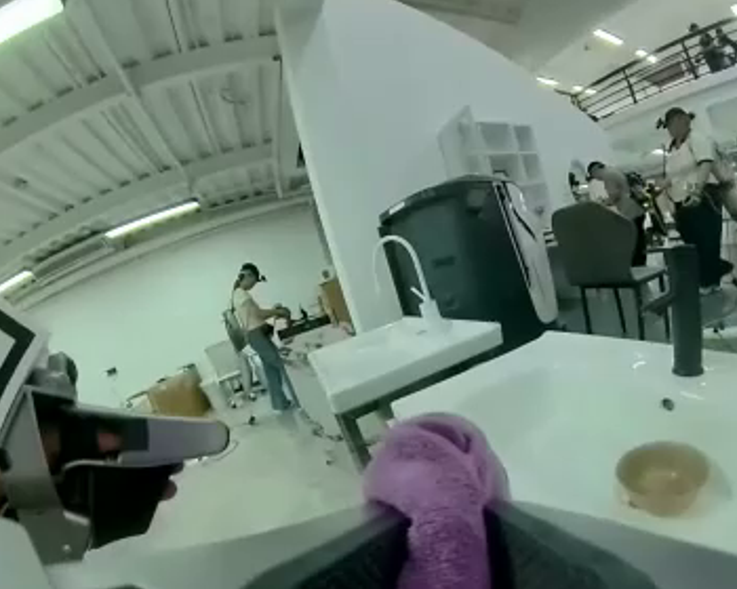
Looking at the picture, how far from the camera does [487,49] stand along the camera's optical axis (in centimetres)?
286.6

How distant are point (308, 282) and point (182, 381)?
7.251 ft

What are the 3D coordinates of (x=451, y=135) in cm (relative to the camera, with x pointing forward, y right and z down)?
(257.6, 65.3, -138.6)

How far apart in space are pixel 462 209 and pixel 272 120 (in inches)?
97.88

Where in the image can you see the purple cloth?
[436, 518]

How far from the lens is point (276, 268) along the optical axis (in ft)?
15.340

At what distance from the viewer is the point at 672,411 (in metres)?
0.255

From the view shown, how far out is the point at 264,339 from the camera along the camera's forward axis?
3207 mm

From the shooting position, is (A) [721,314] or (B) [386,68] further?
(B) [386,68]

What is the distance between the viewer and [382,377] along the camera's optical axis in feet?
2.260

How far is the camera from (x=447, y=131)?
2597mm

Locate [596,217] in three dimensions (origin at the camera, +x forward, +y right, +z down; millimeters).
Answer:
(1126, 946, -365)

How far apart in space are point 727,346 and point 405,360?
155.4 cm

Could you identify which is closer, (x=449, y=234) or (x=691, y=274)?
(x=691, y=274)

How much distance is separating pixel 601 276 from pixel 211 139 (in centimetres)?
353.6

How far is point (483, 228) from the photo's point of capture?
1.308 metres

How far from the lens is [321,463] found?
188.9cm

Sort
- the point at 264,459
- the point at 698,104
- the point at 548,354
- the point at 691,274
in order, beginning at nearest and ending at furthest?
the point at 691,274
the point at 548,354
the point at 264,459
the point at 698,104
